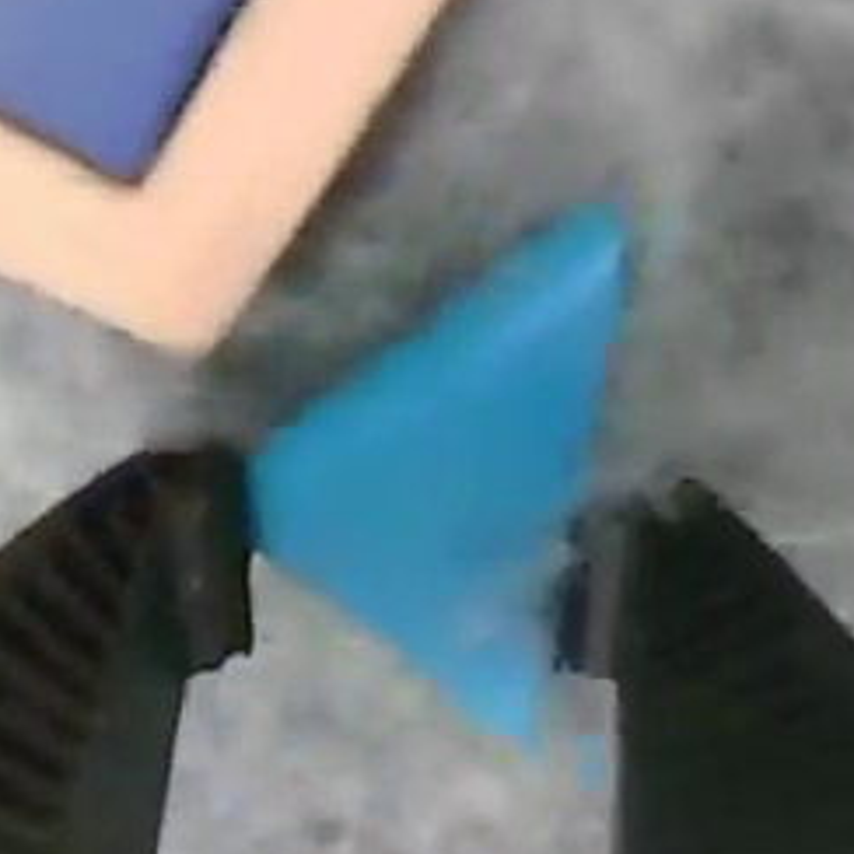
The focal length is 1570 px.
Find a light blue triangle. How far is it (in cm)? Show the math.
Location: (435, 481)
Opposite edges: (291, 422), (583, 477)
Apparent size = √((583 − 291)² + (477 − 422)²) = 297 px
Actual size ≈ 2.2 cm
Depth = focal length × actual size / apparent size = 1570 × 2.2 / 297 = 11.6 cm
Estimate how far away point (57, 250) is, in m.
0.10
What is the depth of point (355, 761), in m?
0.14
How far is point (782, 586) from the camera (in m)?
0.11
